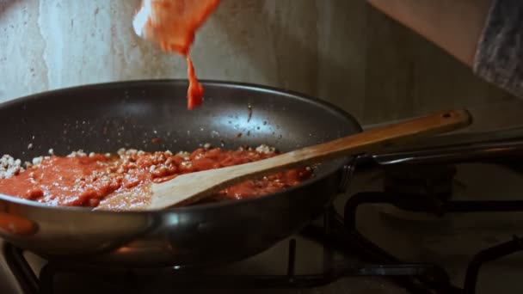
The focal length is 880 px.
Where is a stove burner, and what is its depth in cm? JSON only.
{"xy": [420, 180], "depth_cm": 81.6}
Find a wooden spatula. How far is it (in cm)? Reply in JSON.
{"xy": [300, 156], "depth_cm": 65.2}
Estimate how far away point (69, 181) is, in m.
0.741
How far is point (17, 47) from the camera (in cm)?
80.4
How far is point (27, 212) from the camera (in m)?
0.573
